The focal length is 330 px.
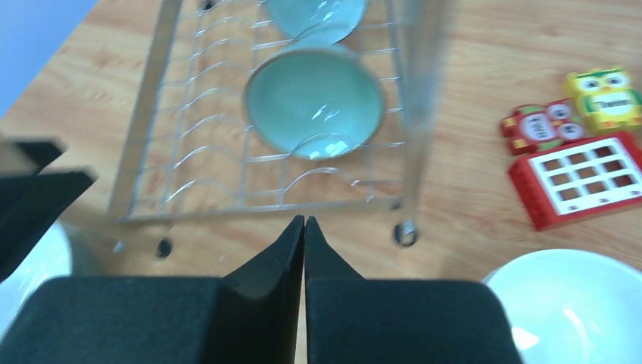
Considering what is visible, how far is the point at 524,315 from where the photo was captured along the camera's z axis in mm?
226

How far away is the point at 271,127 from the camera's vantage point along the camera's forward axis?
0.296 meters

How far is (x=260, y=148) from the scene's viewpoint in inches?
15.29

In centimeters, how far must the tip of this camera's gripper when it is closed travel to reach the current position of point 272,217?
20.7

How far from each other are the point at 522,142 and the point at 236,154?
30.5cm

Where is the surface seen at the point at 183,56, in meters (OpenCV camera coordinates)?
(-0.198, -0.182, 0.477)

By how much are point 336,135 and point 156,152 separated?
251 millimetres

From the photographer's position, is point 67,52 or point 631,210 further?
point 67,52

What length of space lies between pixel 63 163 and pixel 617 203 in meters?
0.618

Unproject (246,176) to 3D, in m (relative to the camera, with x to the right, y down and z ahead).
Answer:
(-0.083, -0.004, 0.377)

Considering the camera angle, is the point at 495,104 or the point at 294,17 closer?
the point at 495,104

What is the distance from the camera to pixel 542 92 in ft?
1.140

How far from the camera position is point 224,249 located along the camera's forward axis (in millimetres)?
346

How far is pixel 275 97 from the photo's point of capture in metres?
0.283

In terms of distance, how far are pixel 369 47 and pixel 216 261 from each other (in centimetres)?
31.7

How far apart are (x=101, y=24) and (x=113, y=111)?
20.0cm

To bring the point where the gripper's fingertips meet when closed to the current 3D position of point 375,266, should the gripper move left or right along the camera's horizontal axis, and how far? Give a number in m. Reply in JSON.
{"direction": "right", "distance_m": 0.061}

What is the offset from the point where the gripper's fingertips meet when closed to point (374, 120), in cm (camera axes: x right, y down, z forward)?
(5.5, -7.2, 13.7)

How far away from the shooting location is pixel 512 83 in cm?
35.9

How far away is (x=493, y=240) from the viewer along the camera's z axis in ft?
0.982

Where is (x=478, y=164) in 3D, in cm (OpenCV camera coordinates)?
(16.3, -1.6, 33.1)

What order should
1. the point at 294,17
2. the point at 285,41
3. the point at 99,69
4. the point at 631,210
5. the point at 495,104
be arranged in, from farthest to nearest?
the point at 99,69
the point at 285,41
the point at 294,17
the point at 495,104
the point at 631,210

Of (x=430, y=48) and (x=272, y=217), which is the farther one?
(x=430, y=48)

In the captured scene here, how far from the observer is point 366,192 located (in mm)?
342

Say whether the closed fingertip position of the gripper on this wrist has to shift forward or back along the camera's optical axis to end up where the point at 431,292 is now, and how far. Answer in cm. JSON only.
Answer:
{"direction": "back", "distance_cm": 11.6}

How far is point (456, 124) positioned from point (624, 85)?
157 mm

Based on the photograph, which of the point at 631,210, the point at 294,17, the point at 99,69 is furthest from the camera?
the point at 99,69
